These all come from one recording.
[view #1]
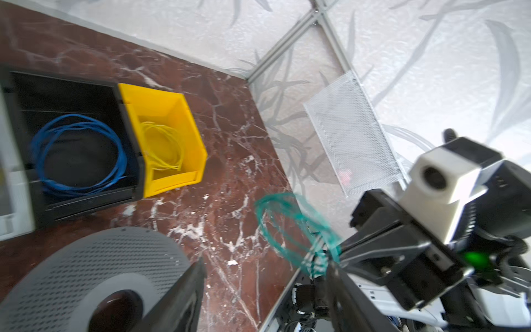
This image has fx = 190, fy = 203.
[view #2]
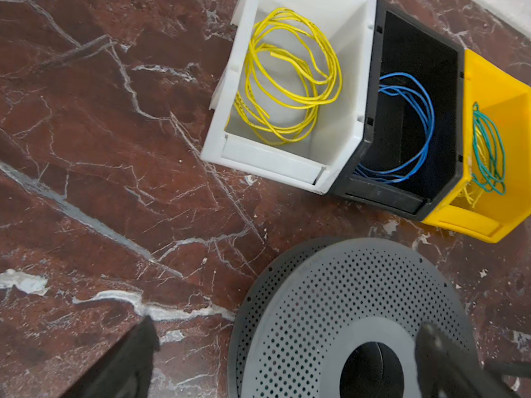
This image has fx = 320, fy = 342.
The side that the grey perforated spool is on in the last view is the right.
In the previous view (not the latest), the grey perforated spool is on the left.
